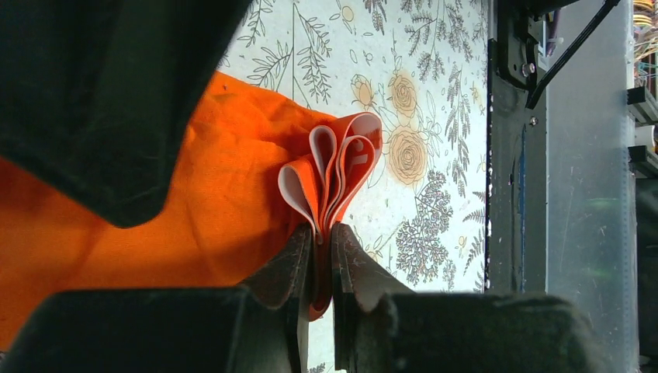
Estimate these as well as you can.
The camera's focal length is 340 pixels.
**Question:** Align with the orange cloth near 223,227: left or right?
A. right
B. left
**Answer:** B.

